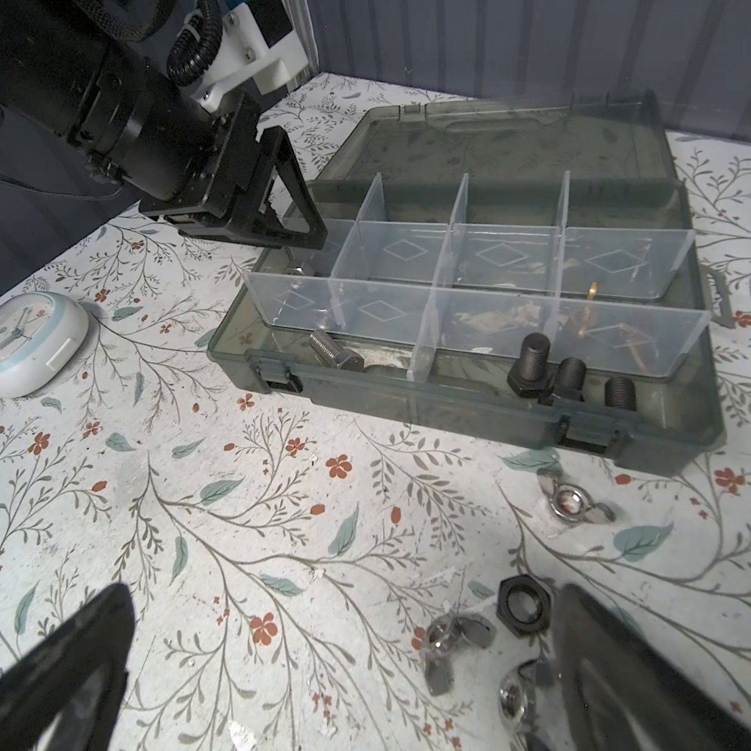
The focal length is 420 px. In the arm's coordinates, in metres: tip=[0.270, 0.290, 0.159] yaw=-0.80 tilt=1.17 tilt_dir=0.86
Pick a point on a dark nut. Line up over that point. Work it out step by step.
Dark nut: at (526, 627)
Spot straight below the gripper: (405, 684)
Offset right in the image ≈ 0.059 m
Offset up in the image ≈ 0.019 m
Image right, in the arm's axes = (cos(yaw), sin(yaw)) = (cos(-0.80), sin(-0.80)) = (0.697, -0.717)
Image up, in the arm's axes = (-sin(yaw), cos(yaw)) = (0.717, 0.697)
Move = offset right × image right + offset up × image up = 0.059 × (0.697, -0.717) + 0.019 × (0.717, 0.697) = (0.055, -0.029) m
New position = tip + move = (0.270, 0.290) + (0.055, -0.029) = (0.325, 0.261) m
Length of the move = √(0.055² + (-0.029)²) = 0.062 m
Lined up already (within 0.02 m)? 0.062 ≥ 0.02, so no
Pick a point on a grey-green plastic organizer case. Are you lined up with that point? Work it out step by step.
Grey-green plastic organizer case: at (547, 243)
Spot straight below the gripper: (405, 684)
Offset right in the image ≈ 0.116 m
Offset up in the image ≈ 0.217 m
Image right, in the arm's axes = (cos(yaw), sin(yaw)) = (cos(-0.80), sin(-0.80)) = (0.697, -0.717)
Image up, in the arm's axes = (-sin(yaw), cos(yaw)) = (0.717, 0.697)
Move = offset right × image right + offset up × image up = 0.116 × (0.697, -0.717) + 0.217 × (0.717, 0.697) = (0.236, 0.068) m
New position = tip + move = (0.270, 0.290) + (0.236, 0.068) = (0.506, 0.358) m
Length of the move = √(0.236² + 0.068²) = 0.246 m
Lined up (within 0.02 m)? 0.246 ≥ 0.02, so no
